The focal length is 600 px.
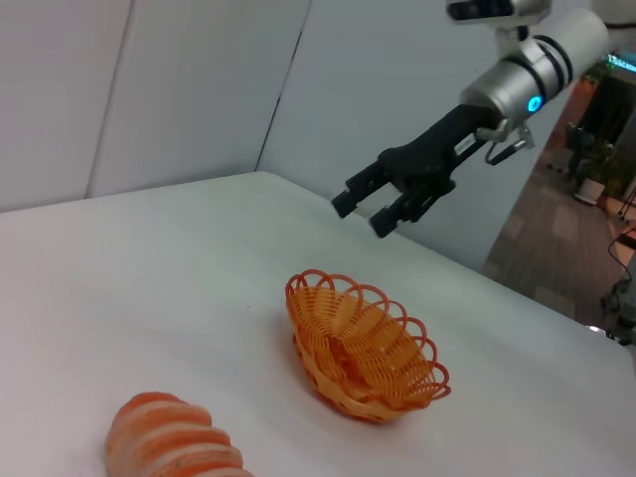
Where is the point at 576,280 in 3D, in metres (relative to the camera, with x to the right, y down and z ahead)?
(1.152, 0.172, 2.652)

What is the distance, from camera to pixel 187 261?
568mm

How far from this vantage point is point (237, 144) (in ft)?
2.89

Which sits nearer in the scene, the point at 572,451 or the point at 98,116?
the point at 572,451

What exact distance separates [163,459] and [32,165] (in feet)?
1.16

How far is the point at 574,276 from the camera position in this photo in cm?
270.3

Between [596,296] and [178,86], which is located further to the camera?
[596,296]

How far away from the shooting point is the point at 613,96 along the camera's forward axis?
3.46 m

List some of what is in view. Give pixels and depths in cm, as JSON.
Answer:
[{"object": "basket", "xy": [362, 343], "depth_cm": 48.8}, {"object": "bread", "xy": [174, 441], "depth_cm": 30.1}]

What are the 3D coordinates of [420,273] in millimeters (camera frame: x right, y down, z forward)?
(139, 41, 767)

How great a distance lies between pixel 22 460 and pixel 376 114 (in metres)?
0.70

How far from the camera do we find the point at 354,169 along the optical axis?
92.3cm

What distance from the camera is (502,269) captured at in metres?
2.44

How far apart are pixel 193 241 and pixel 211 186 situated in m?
0.20

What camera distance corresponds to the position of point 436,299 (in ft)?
2.31

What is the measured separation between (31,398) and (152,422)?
85 millimetres

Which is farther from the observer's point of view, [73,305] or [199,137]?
[199,137]

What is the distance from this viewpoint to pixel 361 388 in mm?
433
